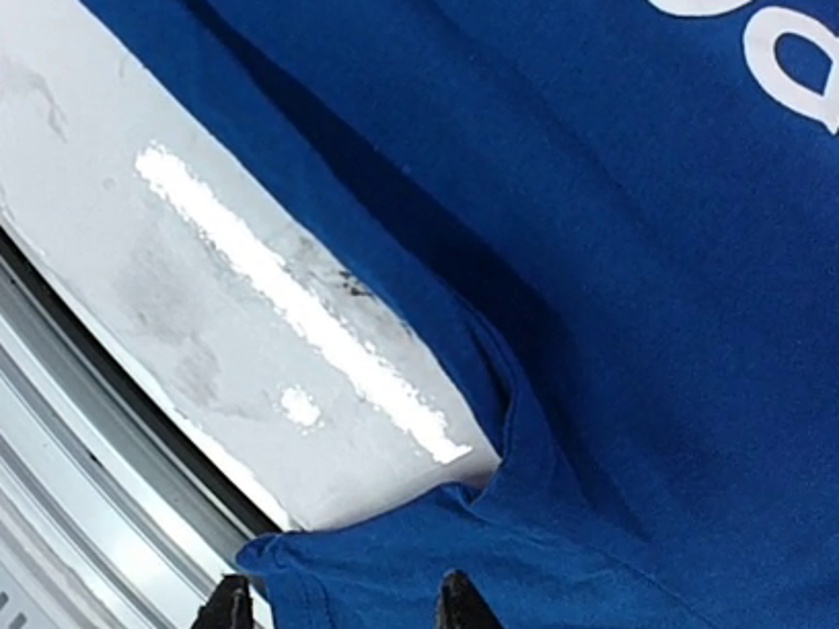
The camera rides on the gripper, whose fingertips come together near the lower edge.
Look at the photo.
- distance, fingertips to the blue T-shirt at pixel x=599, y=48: 12.0 centimeters.
